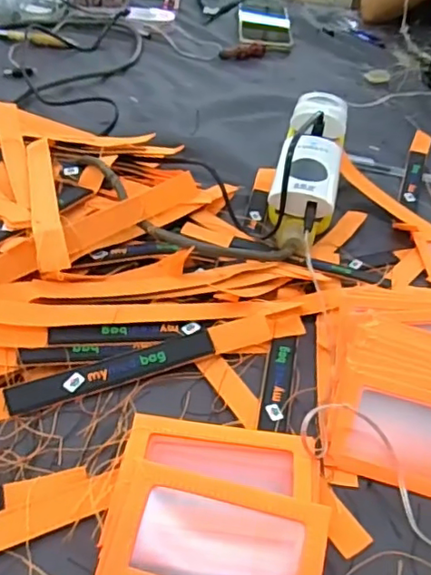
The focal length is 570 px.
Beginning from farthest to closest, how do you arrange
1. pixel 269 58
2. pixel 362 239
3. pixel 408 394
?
1. pixel 269 58
2. pixel 362 239
3. pixel 408 394

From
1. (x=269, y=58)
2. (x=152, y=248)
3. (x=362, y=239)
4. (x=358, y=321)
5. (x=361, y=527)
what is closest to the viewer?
(x=361, y=527)

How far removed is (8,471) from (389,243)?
37.4cm

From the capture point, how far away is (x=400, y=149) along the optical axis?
25.82 inches

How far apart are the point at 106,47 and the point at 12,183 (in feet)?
1.296

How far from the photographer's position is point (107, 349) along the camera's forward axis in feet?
1.257

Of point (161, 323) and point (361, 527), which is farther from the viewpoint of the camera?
point (161, 323)

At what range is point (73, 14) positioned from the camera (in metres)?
0.875

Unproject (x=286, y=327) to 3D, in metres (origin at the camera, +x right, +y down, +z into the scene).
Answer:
(0.052, 0.030, 0.415)

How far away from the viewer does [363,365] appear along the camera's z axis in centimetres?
35.8

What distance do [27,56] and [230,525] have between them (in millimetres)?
684

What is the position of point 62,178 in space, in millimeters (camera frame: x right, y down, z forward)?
(-134, -95, 518)

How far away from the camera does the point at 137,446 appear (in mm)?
318

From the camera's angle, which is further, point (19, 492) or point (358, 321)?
point (358, 321)

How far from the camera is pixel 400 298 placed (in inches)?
15.94

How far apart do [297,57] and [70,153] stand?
1.437ft

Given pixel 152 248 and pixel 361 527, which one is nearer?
pixel 361 527

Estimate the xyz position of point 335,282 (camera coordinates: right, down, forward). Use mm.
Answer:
(97, -4, 459)

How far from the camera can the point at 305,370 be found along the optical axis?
1.288 ft

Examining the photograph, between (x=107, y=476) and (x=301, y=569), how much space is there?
11.5 centimetres

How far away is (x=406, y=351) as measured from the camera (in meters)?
0.366

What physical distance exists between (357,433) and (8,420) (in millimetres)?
214

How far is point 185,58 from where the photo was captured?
810 mm
